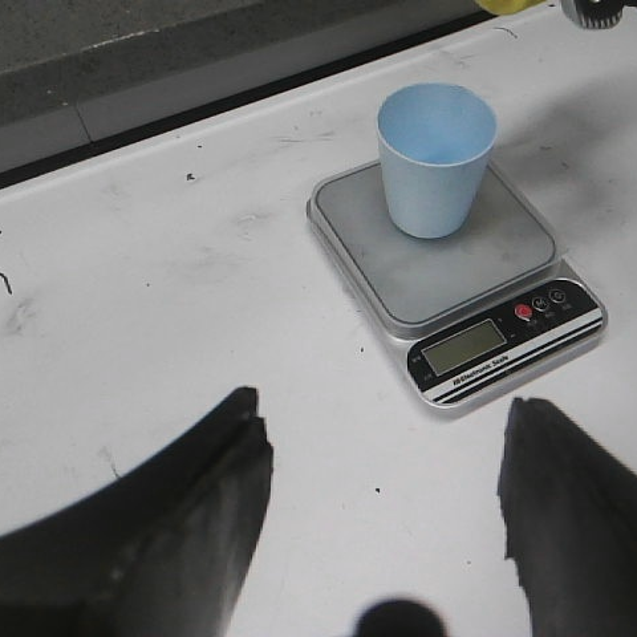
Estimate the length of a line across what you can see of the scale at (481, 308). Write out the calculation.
Actual size ≈ 14.2 cm
Endpoints: (371, 316), (538, 215)
Size in pixels = √((538 - 371)² + (316 - 215)²) = 195 px
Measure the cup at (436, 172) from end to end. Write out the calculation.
Actual size ≈ 9.9 cm
Endpoints: (436, 84), (436, 236)
Size in pixels = 236 - 84 = 152 px
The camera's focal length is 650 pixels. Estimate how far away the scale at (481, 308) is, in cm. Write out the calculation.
Distance from the camera = focal length · actual size / size in pixels = 650 · 14.2 / 195 = 47.3 cm
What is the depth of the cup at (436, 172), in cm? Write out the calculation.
Distance from the camera = focal length · actual size / size in pixels = 650 · 9.9 / 152 = 42.3 cm
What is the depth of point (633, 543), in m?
0.075
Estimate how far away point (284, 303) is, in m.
0.464
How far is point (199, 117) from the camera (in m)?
0.574
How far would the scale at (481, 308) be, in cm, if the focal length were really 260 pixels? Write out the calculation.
Distance from the camera = focal length · actual size / size in pixels = 260 · 14.2 / 195 = 18.9 cm
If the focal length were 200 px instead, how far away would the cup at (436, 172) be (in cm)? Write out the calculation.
Distance from the camera = focal length · actual size / size in pixels = 200 · 9.9 / 152 = 13.0 cm
